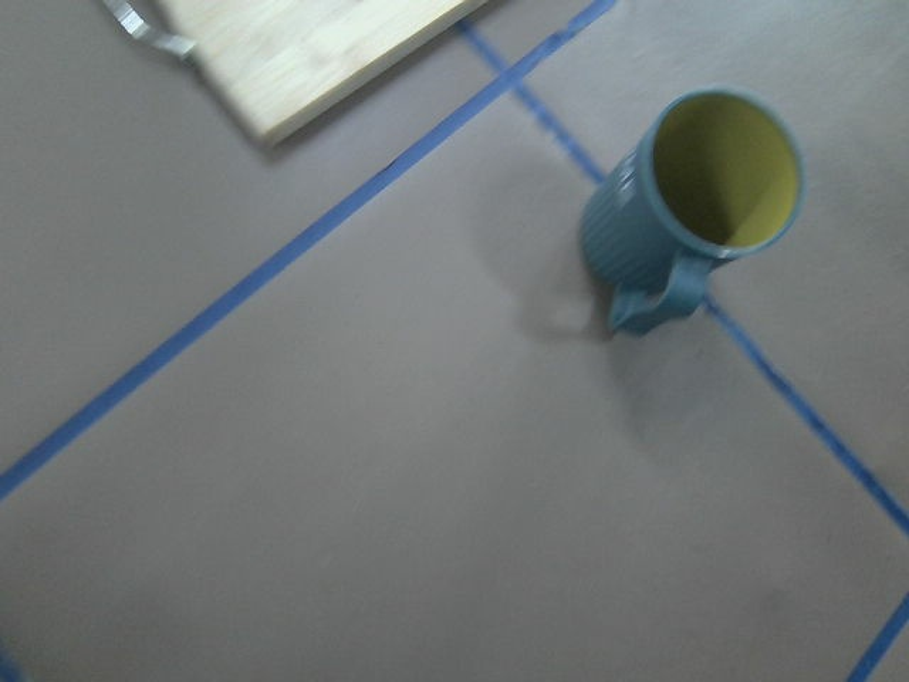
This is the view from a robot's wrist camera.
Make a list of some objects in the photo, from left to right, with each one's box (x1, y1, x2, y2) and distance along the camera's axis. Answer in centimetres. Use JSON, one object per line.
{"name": "wooden board", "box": [158, 0, 486, 144], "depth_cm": 37.0}
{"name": "blue mug", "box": [581, 88, 804, 334], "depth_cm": 37.3}

